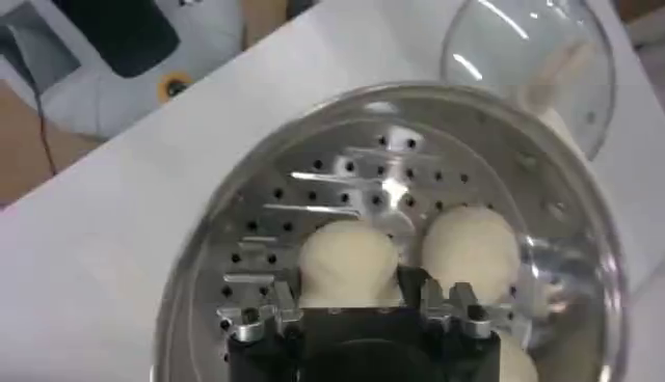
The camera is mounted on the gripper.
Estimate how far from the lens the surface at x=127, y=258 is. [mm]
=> 346 mm
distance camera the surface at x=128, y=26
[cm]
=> 72.3 cm
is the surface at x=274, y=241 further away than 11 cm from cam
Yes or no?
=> yes
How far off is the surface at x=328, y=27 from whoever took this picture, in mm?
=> 403 mm
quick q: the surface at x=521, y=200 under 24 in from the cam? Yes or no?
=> yes
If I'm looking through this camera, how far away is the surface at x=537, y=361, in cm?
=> 27.1 cm
